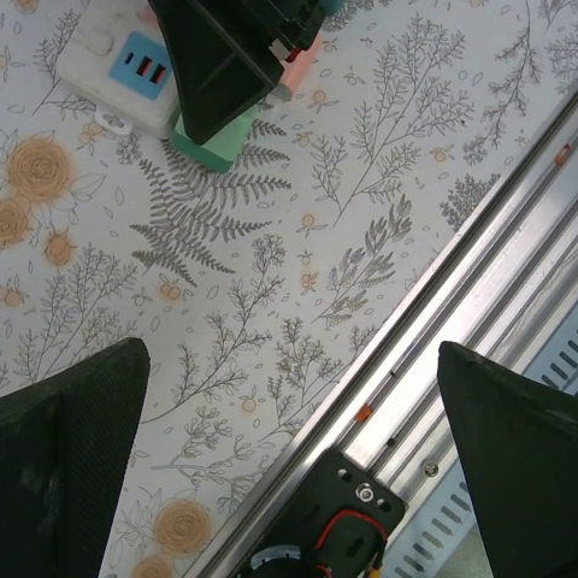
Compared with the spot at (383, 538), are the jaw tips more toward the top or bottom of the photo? Top.
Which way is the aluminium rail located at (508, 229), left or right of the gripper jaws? Right.
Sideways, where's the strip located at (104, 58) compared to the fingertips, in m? 0.119 metres to the left.
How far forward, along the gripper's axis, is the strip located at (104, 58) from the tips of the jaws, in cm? Approx. 21.8 centimetres.
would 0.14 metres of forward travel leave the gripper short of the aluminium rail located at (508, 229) Yes.
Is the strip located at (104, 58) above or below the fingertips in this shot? Above.
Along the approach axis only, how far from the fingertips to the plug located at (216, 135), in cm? Approx. 18.2 centimetres.
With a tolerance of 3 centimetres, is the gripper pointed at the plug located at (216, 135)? No.
